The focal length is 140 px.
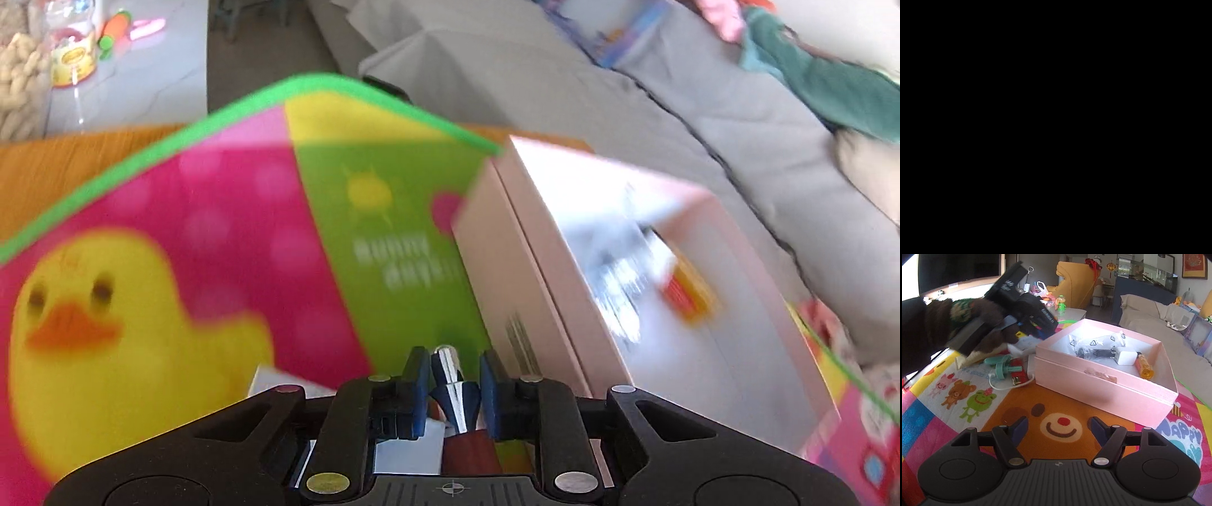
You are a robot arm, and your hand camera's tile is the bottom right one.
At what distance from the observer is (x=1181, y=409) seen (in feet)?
0.646

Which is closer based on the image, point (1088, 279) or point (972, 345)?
point (972, 345)

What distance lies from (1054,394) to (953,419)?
16.2 cm

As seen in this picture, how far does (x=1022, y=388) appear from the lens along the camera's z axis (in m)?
0.227

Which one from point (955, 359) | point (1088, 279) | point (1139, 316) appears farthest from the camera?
point (1088, 279)

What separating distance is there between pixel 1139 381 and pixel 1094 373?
0.055m

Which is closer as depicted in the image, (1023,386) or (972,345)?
(972,345)

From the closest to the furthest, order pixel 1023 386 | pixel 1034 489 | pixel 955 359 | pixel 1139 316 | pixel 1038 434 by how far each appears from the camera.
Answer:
pixel 1034 489, pixel 1038 434, pixel 1023 386, pixel 955 359, pixel 1139 316

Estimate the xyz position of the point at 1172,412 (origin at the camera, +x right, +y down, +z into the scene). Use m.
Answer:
(0.198, 0.048, 0.189)

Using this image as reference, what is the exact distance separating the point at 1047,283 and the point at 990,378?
4125 mm

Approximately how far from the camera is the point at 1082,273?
142.9cm

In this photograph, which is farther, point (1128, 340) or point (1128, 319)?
point (1128, 319)

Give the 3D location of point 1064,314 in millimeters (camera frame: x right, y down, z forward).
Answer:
(50, -580, 1092)

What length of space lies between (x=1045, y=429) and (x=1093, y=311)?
336.0 centimetres

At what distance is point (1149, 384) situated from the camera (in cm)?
14.0

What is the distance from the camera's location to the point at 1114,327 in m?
0.294

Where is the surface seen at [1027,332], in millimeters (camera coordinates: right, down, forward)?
(-62, -105, 272)

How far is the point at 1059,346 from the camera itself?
0.249m

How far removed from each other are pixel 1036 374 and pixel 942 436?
17.4 cm

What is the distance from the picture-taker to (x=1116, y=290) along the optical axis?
5.364 feet

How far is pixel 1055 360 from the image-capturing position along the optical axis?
19.0 cm

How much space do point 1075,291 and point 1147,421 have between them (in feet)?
6.559

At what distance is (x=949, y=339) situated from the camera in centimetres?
16.6
